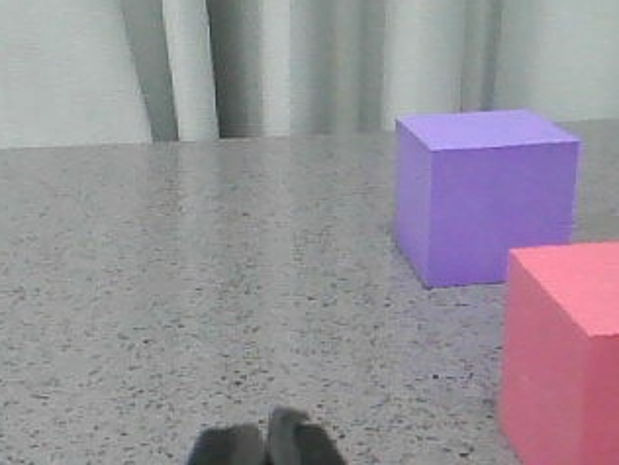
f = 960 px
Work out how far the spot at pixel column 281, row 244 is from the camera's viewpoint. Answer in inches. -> approximately 18.0 in
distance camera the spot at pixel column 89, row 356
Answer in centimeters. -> approximately 35.1 cm
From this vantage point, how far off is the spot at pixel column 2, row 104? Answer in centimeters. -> approximately 63.0 cm
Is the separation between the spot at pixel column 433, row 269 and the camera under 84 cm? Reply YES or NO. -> YES
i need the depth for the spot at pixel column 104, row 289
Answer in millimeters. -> approximately 410 mm
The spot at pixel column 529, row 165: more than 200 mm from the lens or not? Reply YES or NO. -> YES
